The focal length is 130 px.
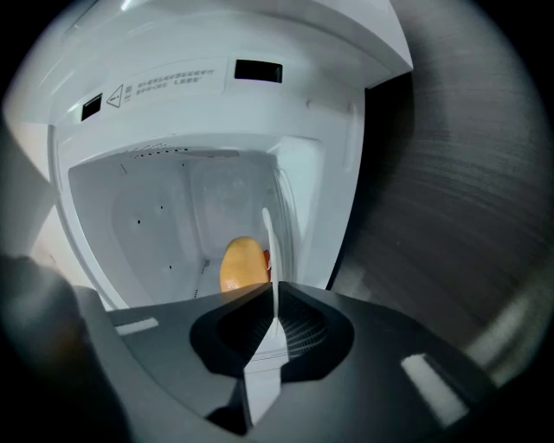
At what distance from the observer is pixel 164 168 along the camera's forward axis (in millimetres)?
196

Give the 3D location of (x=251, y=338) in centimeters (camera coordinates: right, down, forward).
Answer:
(-1.8, 8.6, 7.3)

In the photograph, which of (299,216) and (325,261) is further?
(299,216)

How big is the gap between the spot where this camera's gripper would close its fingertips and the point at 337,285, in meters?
0.079

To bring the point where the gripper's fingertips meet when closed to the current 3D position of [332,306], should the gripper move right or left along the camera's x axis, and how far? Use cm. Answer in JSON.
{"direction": "right", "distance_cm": 3.7}

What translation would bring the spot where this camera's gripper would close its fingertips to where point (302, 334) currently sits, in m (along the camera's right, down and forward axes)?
(0.024, 0.026, -0.035)

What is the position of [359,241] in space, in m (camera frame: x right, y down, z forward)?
(0.072, 0.020, 0.102)

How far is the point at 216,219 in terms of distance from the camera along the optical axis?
32.2 cm

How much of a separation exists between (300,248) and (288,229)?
0.081ft

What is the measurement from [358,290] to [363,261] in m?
0.028

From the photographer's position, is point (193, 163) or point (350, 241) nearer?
point (350, 241)

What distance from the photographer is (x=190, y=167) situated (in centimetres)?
26.0

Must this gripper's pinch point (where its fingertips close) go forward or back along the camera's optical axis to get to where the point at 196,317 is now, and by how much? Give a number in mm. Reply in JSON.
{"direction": "back", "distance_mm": 60}

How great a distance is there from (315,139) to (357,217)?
0.255ft

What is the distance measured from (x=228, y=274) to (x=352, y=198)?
0.483ft

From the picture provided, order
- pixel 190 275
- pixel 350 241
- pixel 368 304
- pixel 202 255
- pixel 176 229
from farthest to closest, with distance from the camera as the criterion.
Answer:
pixel 202 255 > pixel 190 275 > pixel 176 229 > pixel 350 241 > pixel 368 304

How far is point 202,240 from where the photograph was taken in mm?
336

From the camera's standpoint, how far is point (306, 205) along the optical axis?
0.095 metres

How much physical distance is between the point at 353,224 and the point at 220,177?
0.283 meters

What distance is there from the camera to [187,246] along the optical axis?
0.281 metres

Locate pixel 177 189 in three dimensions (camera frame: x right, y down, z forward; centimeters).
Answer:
(-21.9, -6.4, 24.5)

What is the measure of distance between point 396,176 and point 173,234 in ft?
1.126

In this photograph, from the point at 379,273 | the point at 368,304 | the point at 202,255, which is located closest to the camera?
the point at 368,304

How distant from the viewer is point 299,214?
12.2 cm

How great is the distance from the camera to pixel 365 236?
96 millimetres

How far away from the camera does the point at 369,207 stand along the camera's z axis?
92mm
